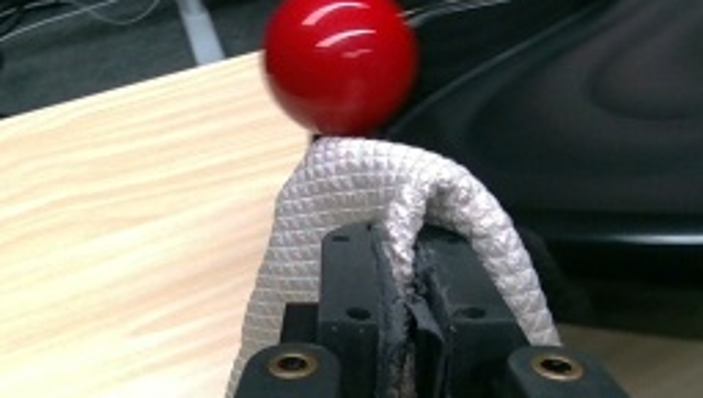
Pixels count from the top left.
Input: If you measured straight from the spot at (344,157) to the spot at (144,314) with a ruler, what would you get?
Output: 172 mm
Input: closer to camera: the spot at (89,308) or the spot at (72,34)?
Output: the spot at (89,308)
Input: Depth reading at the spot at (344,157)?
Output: 111 mm
